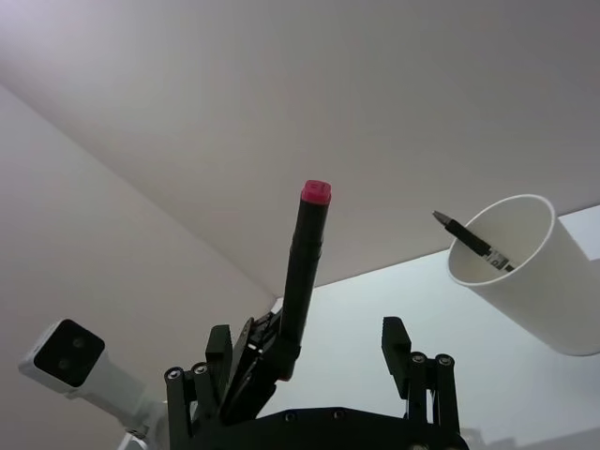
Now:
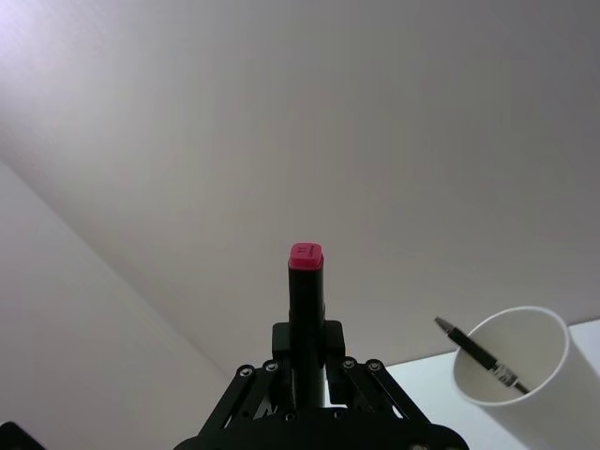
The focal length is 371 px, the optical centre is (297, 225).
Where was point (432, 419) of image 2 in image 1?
[436, 306]
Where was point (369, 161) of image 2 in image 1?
[364, 59]
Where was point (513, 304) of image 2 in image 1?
[515, 195]
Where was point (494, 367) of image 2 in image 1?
[487, 253]
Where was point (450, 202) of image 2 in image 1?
[450, 96]
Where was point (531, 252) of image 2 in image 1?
[533, 141]
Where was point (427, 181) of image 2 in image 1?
[425, 74]
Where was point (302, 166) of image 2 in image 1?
[296, 72]
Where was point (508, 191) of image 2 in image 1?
[510, 77]
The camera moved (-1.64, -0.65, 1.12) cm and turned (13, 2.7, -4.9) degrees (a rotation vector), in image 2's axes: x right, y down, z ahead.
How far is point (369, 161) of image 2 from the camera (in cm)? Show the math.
In image 1: (364, 59)
Lens distortion: small
Without the rotation = (364, 59) rotated by (-13, -2.7, 4.9) degrees = (352, 158)
Disparity in x = 352 - 369 = -17 px
Pixels from centre = 352 - 297 = 55 px
Depth = (focal length · move right - pixels from centre · move ahead) / disparity = (371 · (-1.64) - 55 · 1.12) / (-17) = (-608.44 - 61.6) / (-17) = -670.04 / (-17) = 39.4 cm
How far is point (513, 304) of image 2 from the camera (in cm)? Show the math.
In image 1: (515, 195)
Lens distortion: small
Without the rotation = (515, 195) rotated by (-13, -2.7, 4.9) degrees = (493, 297)
Disparity in x = 493 - 513 = -20 px
Pixels from centre = 493 - 297 = 196 px
Depth = (focal length · move right - pixels from centre · move ahead) / disparity = (371 · (-1.64) - 196 · 1.12) / (-20) = (-608.44 - 219.52) / (-20) = -827.96 / (-20) = 41.4 cm
